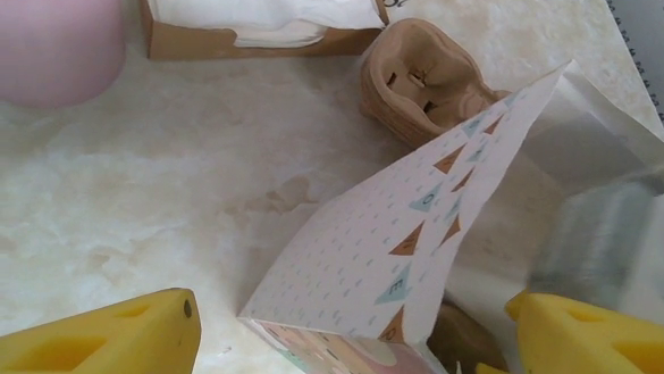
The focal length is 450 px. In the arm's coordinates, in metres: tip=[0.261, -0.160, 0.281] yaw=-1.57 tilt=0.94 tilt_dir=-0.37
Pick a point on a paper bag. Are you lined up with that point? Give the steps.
Paper bag: at (375, 249)
Where the gripper would land if lowered straight down: (191, 328)
Gap right in the picture: about 0.047 m
Gap up in the picture: about 0.030 m
Picture right, in the arm's axes = (cos(yaw), sin(yaw)) = (cos(-1.57), sin(-1.57)) = (0.001, -1.000)
Picture up, in the arm's axes = (-sin(yaw), cos(yaw)) = (1.000, 0.001)
Move = gap right * picture right + gap up * picture up = 0.047 * (0.001, -1.000) + 0.030 * (1.000, 0.001) = (0.030, -0.047) m
Goal = tip + move = (0.261, -0.160) + (0.030, -0.047) = (0.291, -0.207) m
Length of the move = sqrt(0.030^2 + (-0.047)^2) = 0.056 m
Lined up (within 0.02 m)? 0.056 >= 0.02, so no
